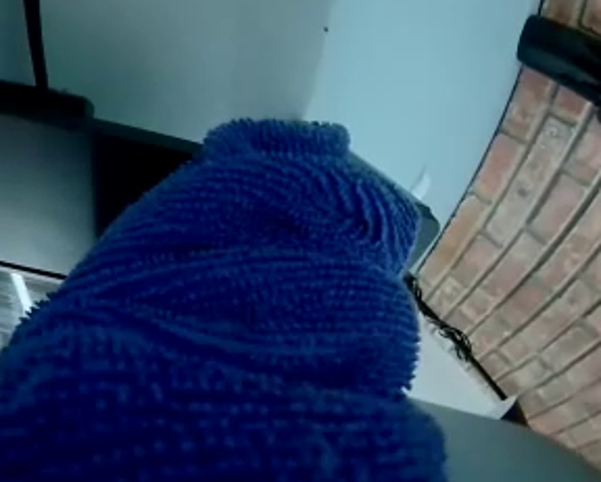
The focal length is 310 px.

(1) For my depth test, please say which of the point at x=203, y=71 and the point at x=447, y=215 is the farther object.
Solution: the point at x=447, y=215
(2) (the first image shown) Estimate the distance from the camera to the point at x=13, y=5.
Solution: 5.0 centimeters
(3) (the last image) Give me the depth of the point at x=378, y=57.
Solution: 18.4 centimeters
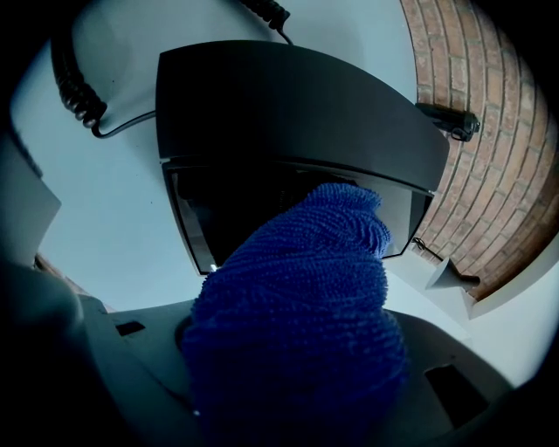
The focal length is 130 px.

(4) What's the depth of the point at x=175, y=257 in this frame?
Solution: 9.2 centimeters
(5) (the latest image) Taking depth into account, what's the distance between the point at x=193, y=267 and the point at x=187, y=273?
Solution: 1.0 centimeters
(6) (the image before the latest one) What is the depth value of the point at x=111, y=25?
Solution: 7.7 centimeters
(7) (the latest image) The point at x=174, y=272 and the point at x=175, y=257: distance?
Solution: 2.0 centimeters
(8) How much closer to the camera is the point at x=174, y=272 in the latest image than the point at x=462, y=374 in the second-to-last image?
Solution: 61.6 centimeters
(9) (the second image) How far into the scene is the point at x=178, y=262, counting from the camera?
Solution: 9.6 centimeters
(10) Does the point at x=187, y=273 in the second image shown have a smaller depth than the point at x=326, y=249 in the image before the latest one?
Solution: no
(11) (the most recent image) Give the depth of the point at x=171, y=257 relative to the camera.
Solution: 9.0 centimeters
